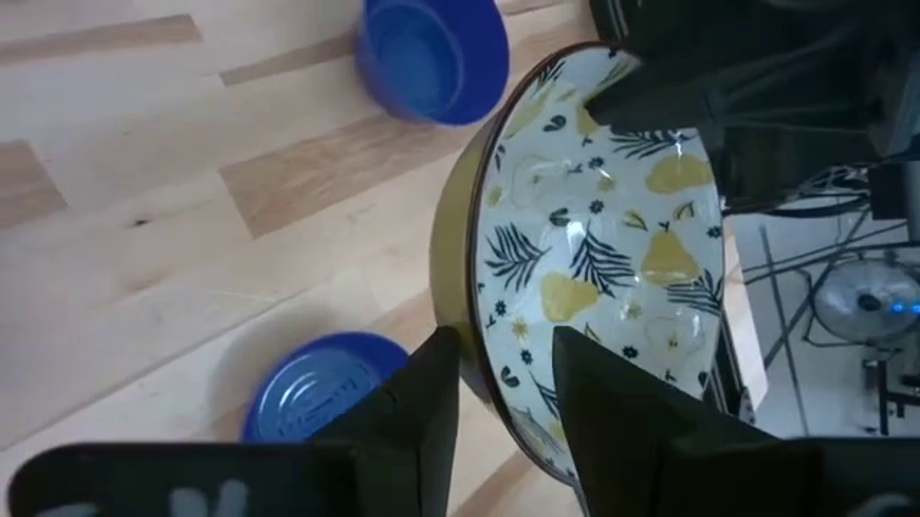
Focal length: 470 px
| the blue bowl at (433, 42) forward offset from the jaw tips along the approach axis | 298 millimetres. |
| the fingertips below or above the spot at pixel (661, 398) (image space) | Above. |
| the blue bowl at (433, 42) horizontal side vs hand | Left. |
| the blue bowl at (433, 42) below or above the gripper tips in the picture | Above. |
